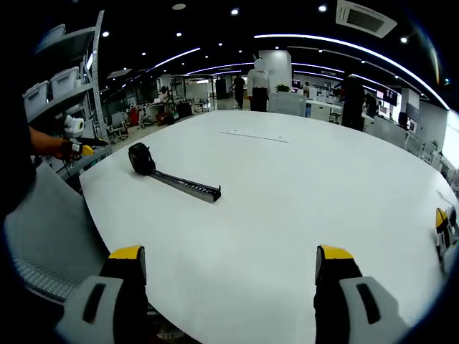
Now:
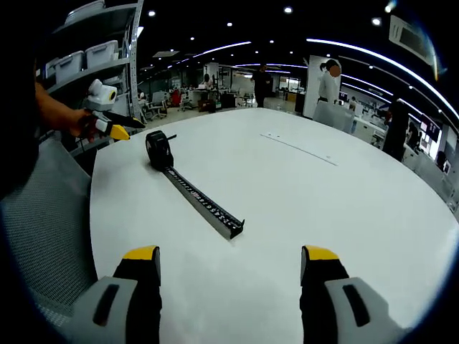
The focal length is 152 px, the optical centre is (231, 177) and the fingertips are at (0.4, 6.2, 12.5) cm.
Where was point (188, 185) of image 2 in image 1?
[175, 179]
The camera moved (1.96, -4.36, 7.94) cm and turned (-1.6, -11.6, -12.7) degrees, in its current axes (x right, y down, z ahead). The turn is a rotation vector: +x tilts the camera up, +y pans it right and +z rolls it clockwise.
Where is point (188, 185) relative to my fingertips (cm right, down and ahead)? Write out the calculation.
Same point in image 1: (175, 179)
Lens distortion: too large to triangulate
Depth: about 28.0 cm
Right of the camera: about -8.1 cm
Down from the camera: about 1.5 cm
From the fingertips = (right, down, depth) - fingertips = (-8.1, 1.5, 28.0) - (0.4, 6.2, 12.5) = (-8.5, -4.7, 15.5) cm
Between the fingers? no
